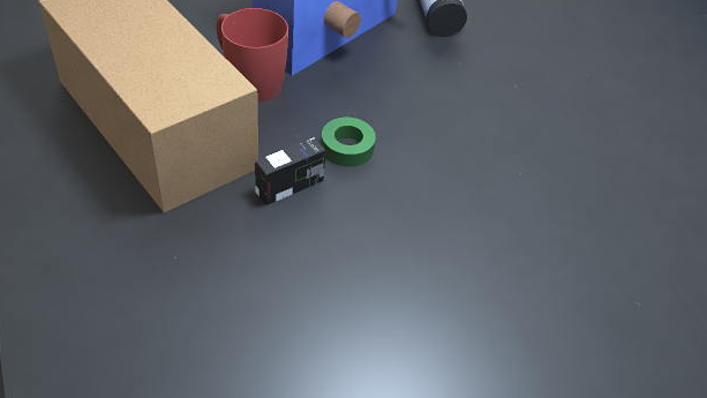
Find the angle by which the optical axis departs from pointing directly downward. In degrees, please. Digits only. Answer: 43
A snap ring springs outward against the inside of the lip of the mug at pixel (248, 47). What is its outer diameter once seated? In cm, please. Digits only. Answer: 7.2
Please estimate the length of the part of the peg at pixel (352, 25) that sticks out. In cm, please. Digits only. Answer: 3.2
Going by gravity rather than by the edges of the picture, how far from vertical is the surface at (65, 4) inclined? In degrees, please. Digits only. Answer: 90
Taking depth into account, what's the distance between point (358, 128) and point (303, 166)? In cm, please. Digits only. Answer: 10.1
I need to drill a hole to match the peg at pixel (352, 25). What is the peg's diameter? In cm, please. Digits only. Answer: 3.2
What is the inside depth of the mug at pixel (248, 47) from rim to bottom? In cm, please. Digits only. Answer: 7.7
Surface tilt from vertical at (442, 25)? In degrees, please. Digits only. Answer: 0
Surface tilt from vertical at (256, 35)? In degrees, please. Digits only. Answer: 3
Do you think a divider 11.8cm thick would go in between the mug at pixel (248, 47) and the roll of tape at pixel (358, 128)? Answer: No
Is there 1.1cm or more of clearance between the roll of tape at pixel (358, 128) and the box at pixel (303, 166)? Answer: Yes
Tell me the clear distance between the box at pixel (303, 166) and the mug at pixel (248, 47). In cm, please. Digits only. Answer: 11.6
